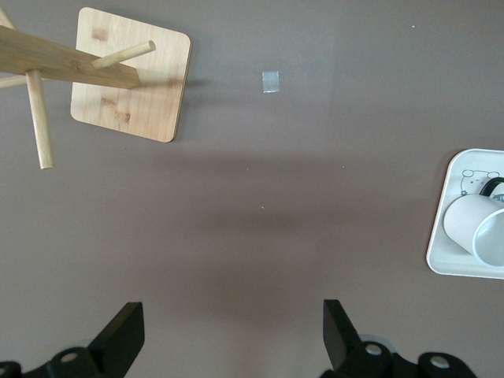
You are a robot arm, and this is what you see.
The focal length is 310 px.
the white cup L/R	right
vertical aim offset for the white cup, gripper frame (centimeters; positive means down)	-0.2
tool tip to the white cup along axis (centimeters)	27.6
